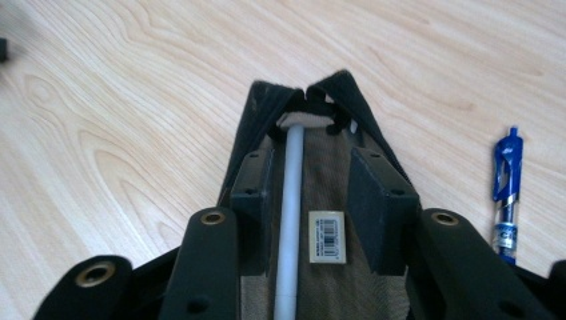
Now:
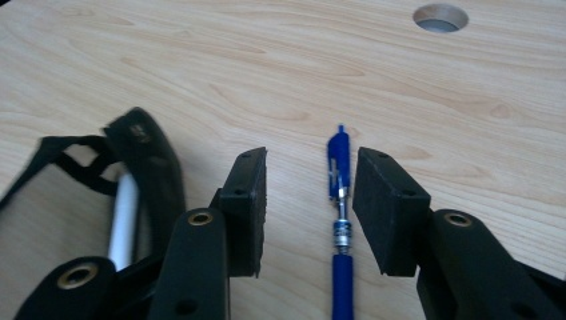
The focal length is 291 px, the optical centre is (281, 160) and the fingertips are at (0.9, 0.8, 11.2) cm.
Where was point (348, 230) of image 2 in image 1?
[513, 234]
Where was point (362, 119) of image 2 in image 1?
[533, 124]
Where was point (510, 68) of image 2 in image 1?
out of view
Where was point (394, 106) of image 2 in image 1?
out of view
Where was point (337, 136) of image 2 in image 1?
[507, 138]
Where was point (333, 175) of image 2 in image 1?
[501, 177]
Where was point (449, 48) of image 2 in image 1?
out of view
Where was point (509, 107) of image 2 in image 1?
out of view
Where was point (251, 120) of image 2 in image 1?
[412, 97]
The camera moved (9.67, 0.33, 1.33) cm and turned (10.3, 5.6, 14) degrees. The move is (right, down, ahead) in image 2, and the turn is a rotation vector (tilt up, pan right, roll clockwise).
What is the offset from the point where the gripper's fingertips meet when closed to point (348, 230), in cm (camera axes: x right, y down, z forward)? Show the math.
Same point in image 1: (513, 234)
Lens distortion: small
Corrected for the turn = (513, 234) rotated by (-10.3, -5.6, -14) degrees = (495, 230)
Parallax in x = 495 - 348 = 147 px
Pixels from centre = 495 - 281 = 214 px
Depth = (focal length * move right - pixels from centre * move ahead) / parallax = (291 * 9.67 - 214 * 1.33) / 147 = (2813.97 - 284.62) / 147 = 2529.35 / 147 = 17.2 cm
Right of the camera = (x - centre x) * depth / focal length = (348 - 281) * 17.2 / 291 = 4.0 cm
Down from the camera = (y - centre y) * depth / focal length = (230 - 160) * 17.2 / 291 = 4.1 cm
Offset = (right, down, depth) - fingertips = (4.0, 4.1, 17.2) - (0.9, 0.8, 11.2) = (3.1, 3.3, 6.0) cm
Is that point where the fingertips would close? no
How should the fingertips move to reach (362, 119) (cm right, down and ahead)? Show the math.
Same point in image 1: (533, 124)
Lens distortion: small
Corrected for the turn = (533, 124) rotated by (-10.3, -5.6, -14) degrees = (474, 126)
Parallax in x = 474 - 362 = 112 px
Pixels from centre = 474 - 281 = 193 px
Depth = (focal length * move right - pixels from centre * move ahead) / parallax = (291 * 9.67 - 193 * 1.33) / 112 = (2813.97 - 256.69) / 112 = 2557.28 / 112 = 22.8 cm
Right of the camera = (x - centre x) * depth / focal length = (362 - 281) * 22.8 / 291 = 6.3 cm
Down from the camera = (y - centre y) * depth / focal length = (119 - 160) * 22.8 / 291 = -3.2 cm
Offset = (right, down, depth) - fingertips = (6.3, -3.2, 22.8) - (0.9, 0.8, 11.2) = (5.4, -4.0, 11.6) cm
Is that point where the fingertips would close? no
